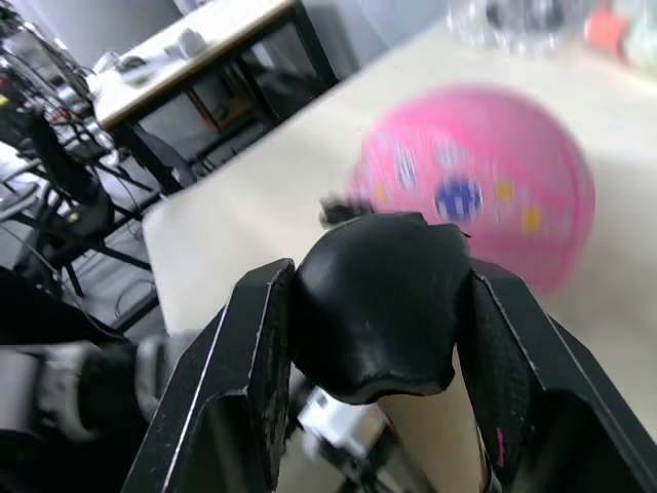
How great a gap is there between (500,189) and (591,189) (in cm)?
6.4

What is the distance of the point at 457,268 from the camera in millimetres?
85

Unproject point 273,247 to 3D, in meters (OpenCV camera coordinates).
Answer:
(-0.067, 0.001, 0.505)

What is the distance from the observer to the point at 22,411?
25.9cm

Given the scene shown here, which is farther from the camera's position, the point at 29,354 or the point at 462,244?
the point at 29,354

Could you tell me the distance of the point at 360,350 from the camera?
7.5 cm

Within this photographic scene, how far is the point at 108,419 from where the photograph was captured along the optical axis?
281mm

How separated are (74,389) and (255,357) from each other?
0.274m

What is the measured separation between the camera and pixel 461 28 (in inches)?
25.95

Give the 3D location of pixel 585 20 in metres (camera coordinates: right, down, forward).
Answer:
(0.336, -0.293, 0.510)

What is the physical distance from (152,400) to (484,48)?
0.640 metres

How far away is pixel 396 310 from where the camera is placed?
0.078 metres

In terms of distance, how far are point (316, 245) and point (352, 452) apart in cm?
15.6

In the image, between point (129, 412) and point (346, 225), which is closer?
point (346, 225)

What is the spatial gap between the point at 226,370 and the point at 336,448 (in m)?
0.175

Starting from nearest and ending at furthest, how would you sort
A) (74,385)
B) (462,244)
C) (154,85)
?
(462,244) < (74,385) < (154,85)

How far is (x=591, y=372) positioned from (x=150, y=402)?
28.7cm

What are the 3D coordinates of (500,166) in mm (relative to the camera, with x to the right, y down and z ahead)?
(97, -44, 223)

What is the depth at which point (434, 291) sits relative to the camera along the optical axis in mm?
80

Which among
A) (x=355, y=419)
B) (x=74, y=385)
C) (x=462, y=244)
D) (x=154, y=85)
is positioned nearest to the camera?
(x=462, y=244)

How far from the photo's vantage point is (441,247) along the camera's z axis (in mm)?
88

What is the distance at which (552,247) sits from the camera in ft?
0.758

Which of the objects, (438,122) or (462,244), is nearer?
(462,244)
